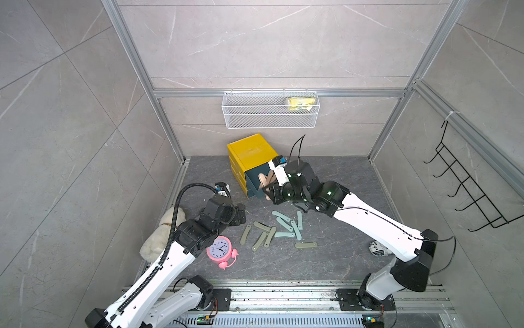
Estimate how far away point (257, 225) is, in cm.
94.8
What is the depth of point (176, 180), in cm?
118.4
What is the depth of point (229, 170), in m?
1.157
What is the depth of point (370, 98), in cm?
97.7
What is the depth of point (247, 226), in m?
0.936
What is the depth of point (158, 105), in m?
0.971
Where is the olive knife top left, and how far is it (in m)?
(263, 226), 0.939 m
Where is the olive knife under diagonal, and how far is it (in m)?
(255, 247), 0.878 m
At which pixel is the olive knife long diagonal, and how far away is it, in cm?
(273, 230), 91.9 cm
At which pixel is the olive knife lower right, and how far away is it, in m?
(298, 245), 0.882 m
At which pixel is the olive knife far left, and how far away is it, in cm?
(242, 240), 89.3 cm
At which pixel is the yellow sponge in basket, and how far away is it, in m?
(294, 103), 0.865 m
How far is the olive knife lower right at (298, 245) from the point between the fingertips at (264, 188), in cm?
34.7
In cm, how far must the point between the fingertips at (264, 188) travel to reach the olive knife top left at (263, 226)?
29.9
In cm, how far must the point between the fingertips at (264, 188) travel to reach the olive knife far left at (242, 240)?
32.2
